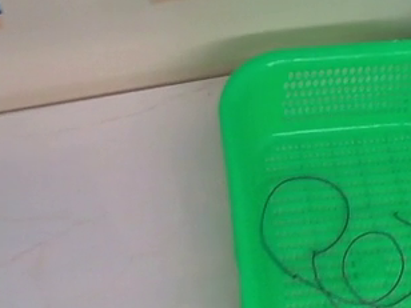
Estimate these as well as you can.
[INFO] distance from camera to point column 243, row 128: 47.4 cm.
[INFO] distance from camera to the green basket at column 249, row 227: 41.2 cm.
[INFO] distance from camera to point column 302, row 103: 52.2 cm.
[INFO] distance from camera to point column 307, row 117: 53.7 cm.
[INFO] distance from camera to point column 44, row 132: 56.3 cm.
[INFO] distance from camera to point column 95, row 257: 50.0 cm.
